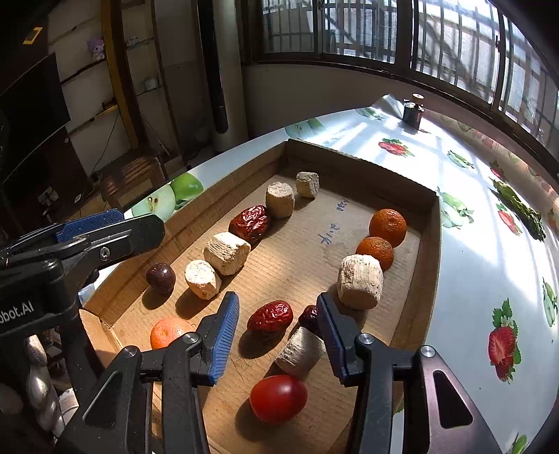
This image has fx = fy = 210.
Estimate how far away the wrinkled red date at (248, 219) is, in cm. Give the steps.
Real size ≈ 2.7 cm
Edge pixels: (239, 213), (265, 232)
Size in pixels = √((265 - 239)² + (232 - 213)²) = 32 px
Depth = focal length × real size / size in pixels = 210 × 2.7 / 32 = 17.7 cm
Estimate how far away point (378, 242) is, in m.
0.152
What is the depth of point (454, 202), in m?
0.229
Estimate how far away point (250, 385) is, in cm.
11.5
